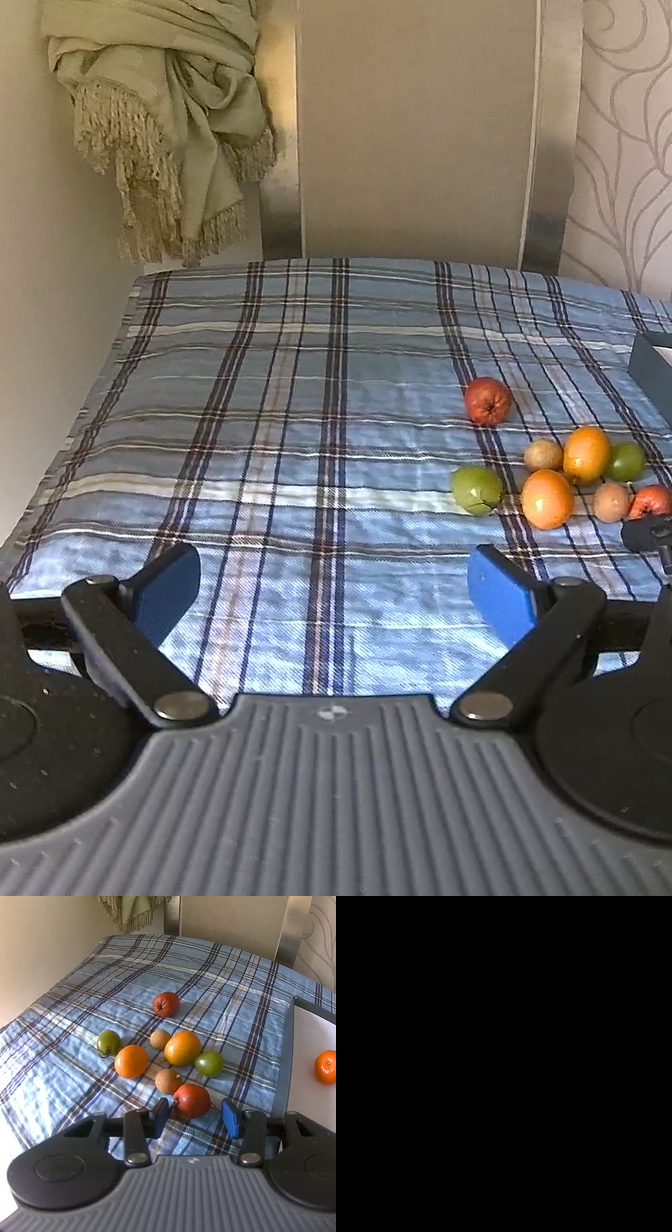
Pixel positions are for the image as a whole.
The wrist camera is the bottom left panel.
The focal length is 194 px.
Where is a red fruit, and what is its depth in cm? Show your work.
Location: (192, 1101)
Endpoints: (173, 1104), (210, 1096)
Size in pixels = √((210 - 173)² + (1104 - 1096)²) = 38 px
Actual size ≈ 3.0 cm
Distance from the camera = focal length · actual size / size in pixels = 194 · 3.0 / 38 = 15.3 cm
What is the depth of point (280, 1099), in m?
0.15
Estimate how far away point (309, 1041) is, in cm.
22.6
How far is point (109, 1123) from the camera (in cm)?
7.9
